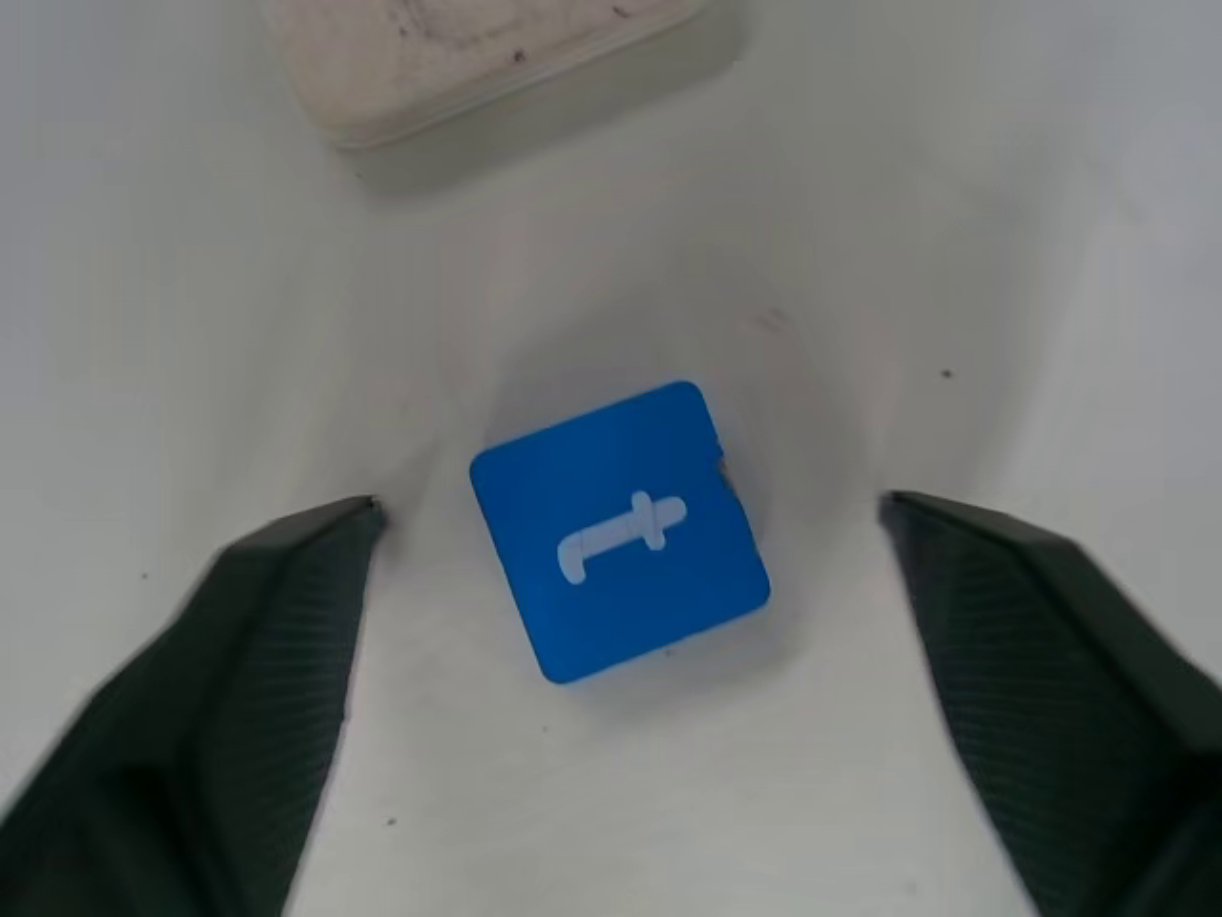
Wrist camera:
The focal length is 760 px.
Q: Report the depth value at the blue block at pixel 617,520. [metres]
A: 0.092 metres from the camera.
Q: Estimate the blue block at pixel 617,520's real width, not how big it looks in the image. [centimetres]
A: About 2.9 centimetres.
